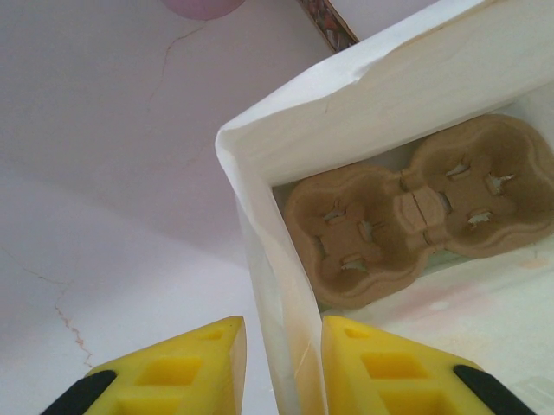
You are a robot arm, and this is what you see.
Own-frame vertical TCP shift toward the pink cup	up
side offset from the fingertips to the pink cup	left by 80 mm
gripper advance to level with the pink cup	296 mm
